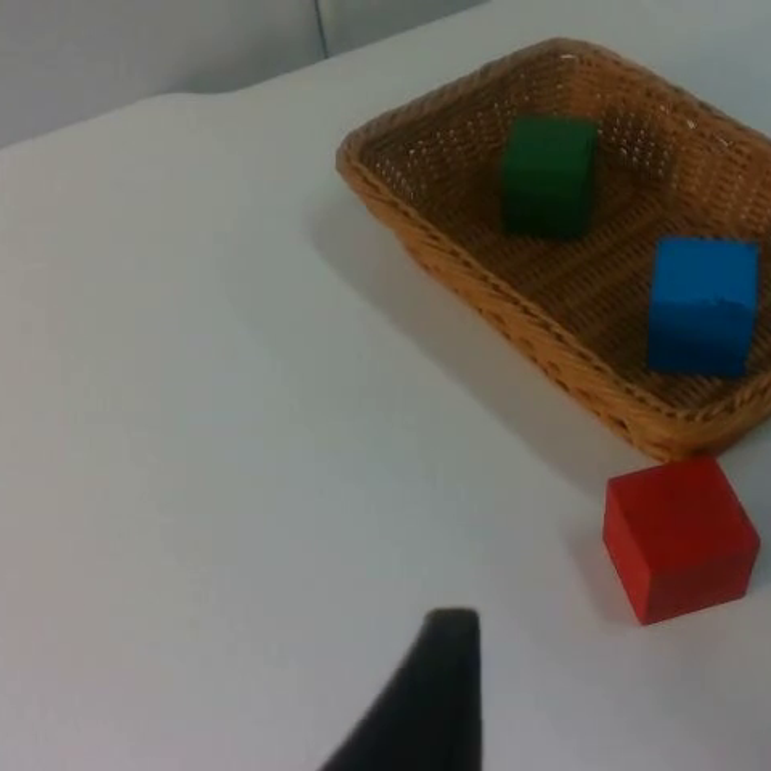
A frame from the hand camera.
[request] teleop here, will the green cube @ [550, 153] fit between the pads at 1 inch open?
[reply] Nope.
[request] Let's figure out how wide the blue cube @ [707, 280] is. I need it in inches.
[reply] 2.0
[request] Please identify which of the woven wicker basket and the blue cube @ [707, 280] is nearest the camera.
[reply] blue cube
